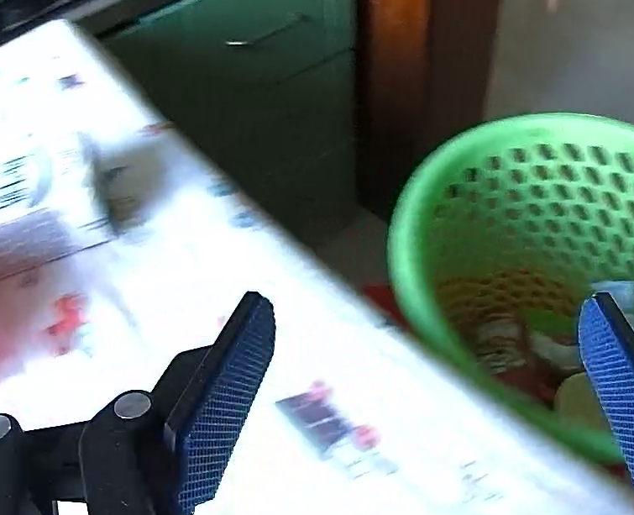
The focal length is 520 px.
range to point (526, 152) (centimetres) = 37
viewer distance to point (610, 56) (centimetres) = 177
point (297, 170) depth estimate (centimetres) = 101
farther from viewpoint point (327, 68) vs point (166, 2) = point (327, 68)
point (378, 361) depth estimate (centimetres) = 23
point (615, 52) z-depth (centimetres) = 179
